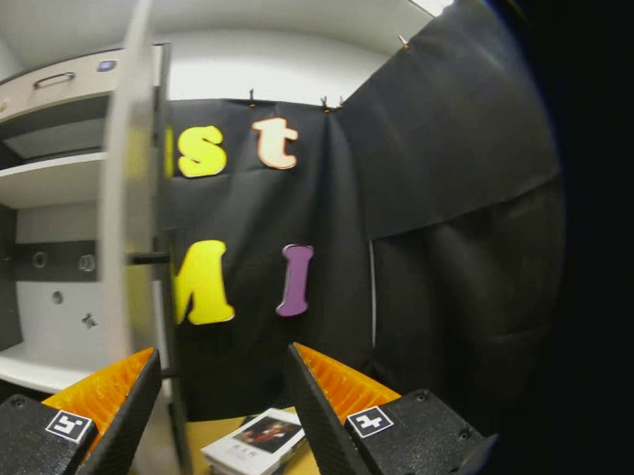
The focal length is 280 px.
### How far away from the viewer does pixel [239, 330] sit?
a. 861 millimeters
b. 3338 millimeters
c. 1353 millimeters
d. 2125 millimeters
a.

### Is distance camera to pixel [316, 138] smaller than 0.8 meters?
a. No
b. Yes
a.

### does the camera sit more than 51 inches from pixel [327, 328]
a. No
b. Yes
a.

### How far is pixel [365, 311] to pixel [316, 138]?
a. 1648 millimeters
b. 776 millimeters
b.

